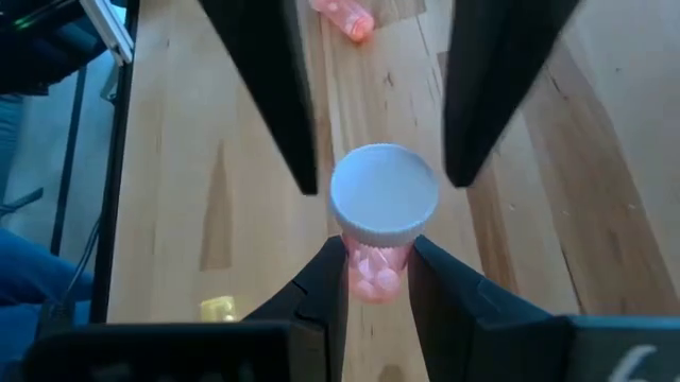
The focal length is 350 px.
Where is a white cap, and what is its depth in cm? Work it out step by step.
Position in the image: (384, 193)
Endpoints: (330, 195), (437, 195)
Apparent size = 437 - 330 = 107 px
Actual size: about 2.4 cm
Depth = focal length * actual size / apparent size = 350 * 2.4 / 107 = 7.9 cm
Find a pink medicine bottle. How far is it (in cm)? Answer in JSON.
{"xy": [374, 263], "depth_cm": 9.9}
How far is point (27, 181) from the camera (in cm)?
155.4
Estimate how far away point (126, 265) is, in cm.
30.8
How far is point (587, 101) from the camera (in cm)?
21.0
